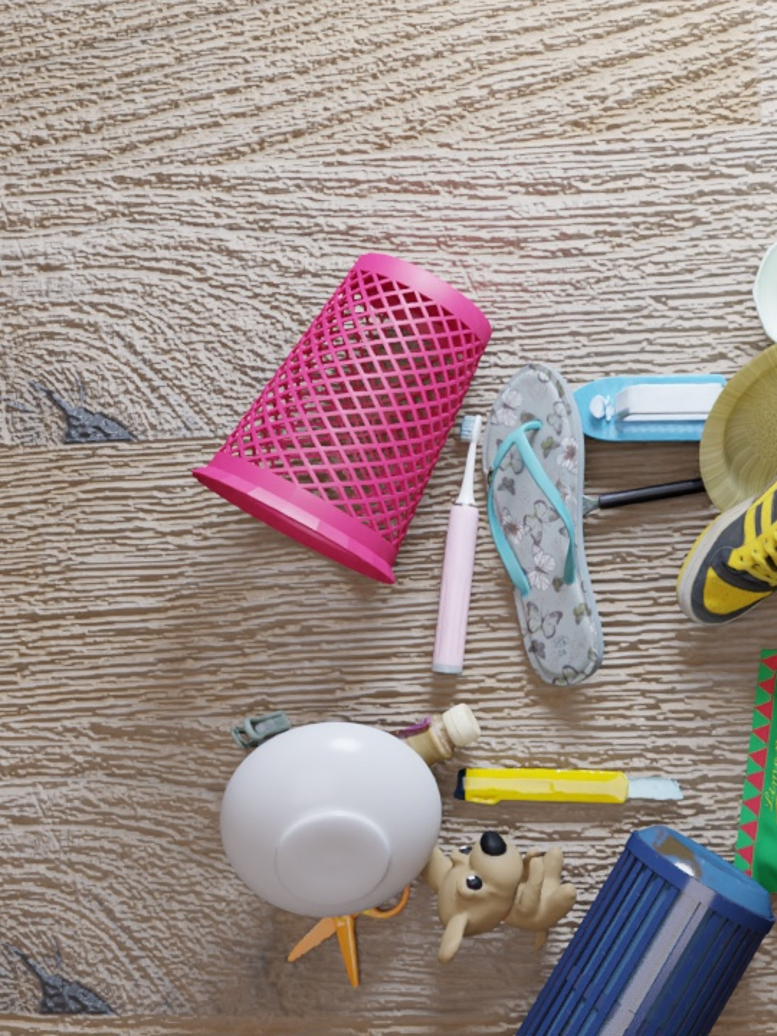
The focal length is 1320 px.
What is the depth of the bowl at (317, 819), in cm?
104.1
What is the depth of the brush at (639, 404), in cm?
109.2
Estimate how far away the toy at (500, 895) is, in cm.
106.4
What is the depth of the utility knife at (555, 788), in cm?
109.7
